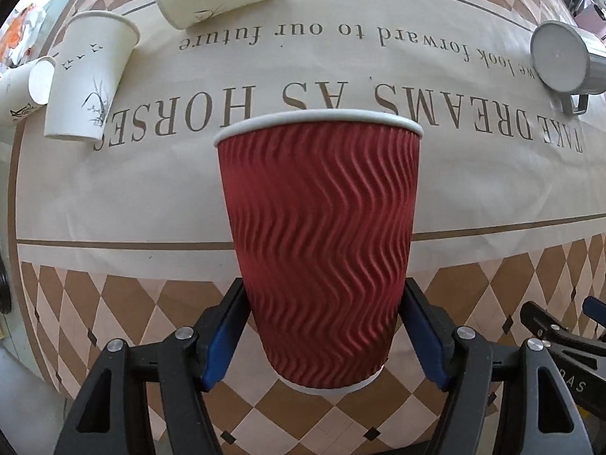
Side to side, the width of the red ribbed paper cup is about 6 centimeters.
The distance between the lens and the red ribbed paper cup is 7 centimeters.
